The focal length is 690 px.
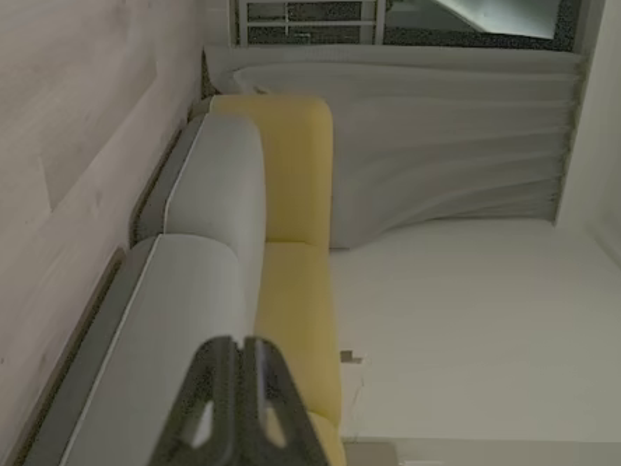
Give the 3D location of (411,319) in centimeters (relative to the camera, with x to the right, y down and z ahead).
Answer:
(45.9, 40.1, 319.1)

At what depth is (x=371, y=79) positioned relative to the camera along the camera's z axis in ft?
11.89

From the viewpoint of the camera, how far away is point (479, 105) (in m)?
3.79

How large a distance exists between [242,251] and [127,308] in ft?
1.81

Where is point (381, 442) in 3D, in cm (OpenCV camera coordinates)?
(25.0, 75.9, 246.4)

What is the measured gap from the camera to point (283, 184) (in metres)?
3.07

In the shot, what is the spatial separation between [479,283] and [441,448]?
1196mm

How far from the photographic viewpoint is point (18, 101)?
1213mm

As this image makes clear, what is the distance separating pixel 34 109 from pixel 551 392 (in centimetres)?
227.6

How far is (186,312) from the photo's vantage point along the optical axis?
59.72 inches

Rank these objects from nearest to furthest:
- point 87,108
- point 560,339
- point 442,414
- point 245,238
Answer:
point 87,108 < point 245,238 < point 442,414 < point 560,339

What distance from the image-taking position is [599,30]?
3674mm

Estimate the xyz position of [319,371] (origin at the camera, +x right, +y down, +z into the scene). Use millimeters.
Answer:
(26, 466, 2296)

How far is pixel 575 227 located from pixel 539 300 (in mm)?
901

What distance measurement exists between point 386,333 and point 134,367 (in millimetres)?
1885

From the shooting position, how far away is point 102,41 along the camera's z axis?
173.3cm

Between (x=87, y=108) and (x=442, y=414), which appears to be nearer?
(x=87, y=108)

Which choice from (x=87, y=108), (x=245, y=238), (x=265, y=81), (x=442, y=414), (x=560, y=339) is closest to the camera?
(x=87, y=108)

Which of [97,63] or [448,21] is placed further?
[448,21]

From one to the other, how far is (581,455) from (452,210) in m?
1.73

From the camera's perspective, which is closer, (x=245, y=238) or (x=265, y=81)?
(x=245, y=238)

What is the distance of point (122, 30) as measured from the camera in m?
1.93

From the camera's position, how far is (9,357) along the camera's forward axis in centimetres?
114.3
